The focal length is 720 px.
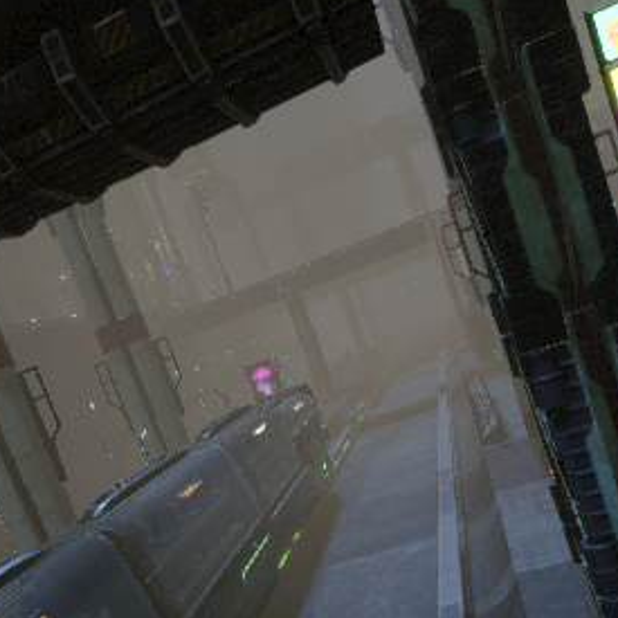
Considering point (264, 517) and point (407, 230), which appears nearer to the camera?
point (264, 517)

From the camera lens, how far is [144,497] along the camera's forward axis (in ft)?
157

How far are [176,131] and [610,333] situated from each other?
591cm

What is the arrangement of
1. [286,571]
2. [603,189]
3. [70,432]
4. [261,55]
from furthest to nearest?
1. [70,432]
2. [286,571]
3. [261,55]
4. [603,189]

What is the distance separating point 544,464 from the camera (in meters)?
22.7

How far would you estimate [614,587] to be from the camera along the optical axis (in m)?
8.02

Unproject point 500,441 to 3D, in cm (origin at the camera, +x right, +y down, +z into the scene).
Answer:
(771, 557, 2942)

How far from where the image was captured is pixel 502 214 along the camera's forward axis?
26.8 ft

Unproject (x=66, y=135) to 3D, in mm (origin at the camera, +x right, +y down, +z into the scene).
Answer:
(-2992, -2030, 9125)

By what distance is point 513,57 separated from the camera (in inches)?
409

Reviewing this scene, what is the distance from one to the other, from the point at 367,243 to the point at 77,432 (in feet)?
95.5

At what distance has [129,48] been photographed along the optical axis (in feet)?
27.9

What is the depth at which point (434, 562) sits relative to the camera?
71.2 feet

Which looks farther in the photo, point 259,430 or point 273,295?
point 273,295

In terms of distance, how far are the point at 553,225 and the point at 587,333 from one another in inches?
61.8

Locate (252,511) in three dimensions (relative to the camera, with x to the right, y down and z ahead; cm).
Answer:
(-179, 642, 2181)

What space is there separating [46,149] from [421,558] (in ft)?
59.0

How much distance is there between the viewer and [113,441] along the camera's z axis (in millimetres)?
48920

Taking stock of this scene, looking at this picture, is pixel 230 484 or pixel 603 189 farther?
pixel 230 484

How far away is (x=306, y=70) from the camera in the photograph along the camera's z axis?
9.67 metres

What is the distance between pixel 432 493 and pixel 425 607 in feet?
35.5

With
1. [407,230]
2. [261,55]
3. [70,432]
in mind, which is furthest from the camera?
[407,230]

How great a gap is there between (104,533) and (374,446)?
101 feet
